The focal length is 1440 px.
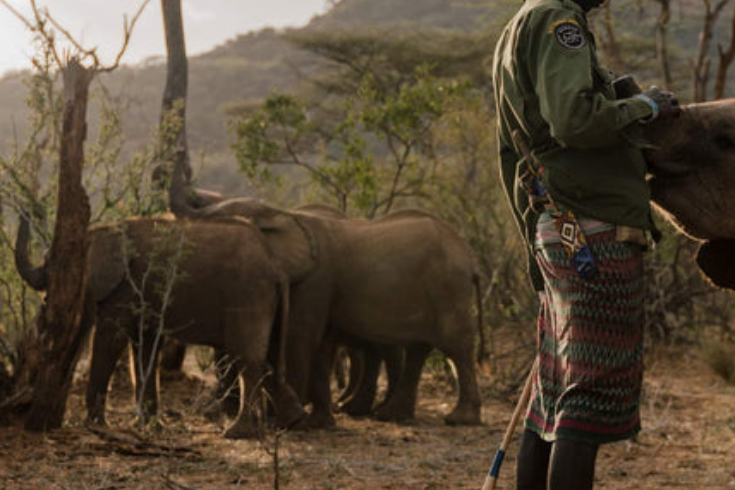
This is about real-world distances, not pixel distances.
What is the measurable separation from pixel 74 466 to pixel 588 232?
14.1 feet

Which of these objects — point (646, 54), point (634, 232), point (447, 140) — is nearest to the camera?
point (634, 232)

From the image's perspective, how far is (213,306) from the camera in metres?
9.56

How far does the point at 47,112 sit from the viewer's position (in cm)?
963

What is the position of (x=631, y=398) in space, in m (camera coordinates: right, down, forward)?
(0.78, 0.45, 4.22)

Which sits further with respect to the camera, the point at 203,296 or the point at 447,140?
the point at 447,140

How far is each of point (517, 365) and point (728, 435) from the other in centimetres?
278

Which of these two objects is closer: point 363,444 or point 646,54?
point 363,444

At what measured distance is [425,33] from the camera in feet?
105

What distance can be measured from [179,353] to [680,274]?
16.3 ft

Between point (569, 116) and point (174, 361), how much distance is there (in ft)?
25.5

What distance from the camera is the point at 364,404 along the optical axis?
10.9m

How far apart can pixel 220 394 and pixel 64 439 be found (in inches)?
71.8

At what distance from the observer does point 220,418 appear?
33.1 feet

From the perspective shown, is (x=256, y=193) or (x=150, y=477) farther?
(x=256, y=193)

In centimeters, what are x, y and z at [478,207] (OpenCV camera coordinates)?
(115, -39, 1486)

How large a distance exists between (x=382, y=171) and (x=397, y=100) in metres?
1.38

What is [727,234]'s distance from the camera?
443 cm

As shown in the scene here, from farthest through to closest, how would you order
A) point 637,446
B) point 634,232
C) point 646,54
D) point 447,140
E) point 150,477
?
point 646,54 > point 447,140 > point 637,446 > point 150,477 > point 634,232

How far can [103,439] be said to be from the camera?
831cm

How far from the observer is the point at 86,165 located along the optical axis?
10259mm

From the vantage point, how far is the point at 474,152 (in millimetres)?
16426

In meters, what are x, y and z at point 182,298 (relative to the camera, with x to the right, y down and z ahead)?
(-1.19, 0.34, 9.53)
